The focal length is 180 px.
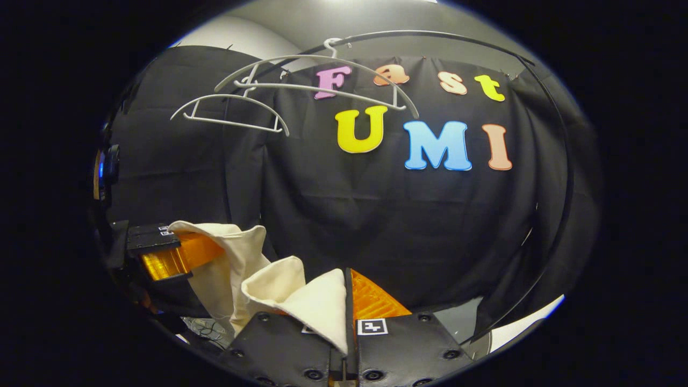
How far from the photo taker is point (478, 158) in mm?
649

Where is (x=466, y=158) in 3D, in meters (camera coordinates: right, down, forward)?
(0.586, -0.216, 0.672)

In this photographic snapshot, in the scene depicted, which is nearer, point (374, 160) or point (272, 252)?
point (374, 160)

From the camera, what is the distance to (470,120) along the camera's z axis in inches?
25.54

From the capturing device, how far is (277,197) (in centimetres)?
100.0

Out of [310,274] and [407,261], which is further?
[310,274]

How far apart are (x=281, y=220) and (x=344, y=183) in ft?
1.529

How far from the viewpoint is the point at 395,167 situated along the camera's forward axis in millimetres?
790

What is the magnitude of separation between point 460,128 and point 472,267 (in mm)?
836

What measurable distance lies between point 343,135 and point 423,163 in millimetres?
449

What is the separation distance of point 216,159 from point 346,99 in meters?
0.908

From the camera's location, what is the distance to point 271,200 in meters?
1.013

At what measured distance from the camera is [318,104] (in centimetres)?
94.1

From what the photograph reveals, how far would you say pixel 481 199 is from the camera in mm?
651

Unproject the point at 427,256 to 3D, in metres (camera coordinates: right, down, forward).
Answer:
(0.403, 0.329, 0.744)

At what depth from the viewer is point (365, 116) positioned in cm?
84.5

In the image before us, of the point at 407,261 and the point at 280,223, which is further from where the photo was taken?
the point at 280,223
